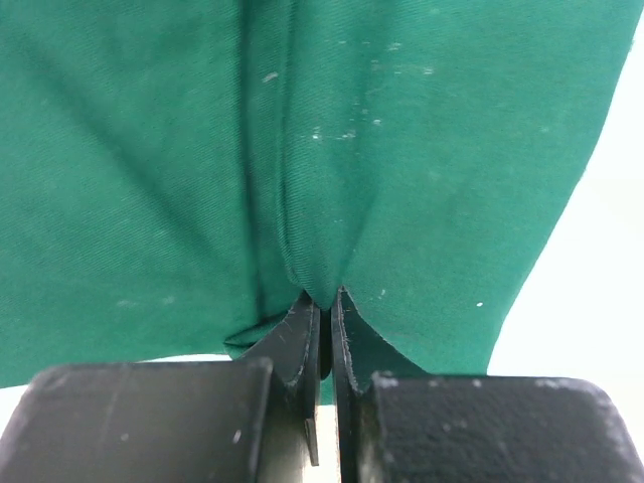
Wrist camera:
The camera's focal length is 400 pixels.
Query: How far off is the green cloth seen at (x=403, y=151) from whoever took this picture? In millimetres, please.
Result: 142 millimetres or so.
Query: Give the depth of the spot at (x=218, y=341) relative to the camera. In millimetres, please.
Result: 159 millimetres, roughly.
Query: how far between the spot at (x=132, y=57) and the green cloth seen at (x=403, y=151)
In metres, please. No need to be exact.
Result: I'd say 0.09 metres.
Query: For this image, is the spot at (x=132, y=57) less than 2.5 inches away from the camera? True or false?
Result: false
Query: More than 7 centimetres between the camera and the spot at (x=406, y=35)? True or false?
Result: true
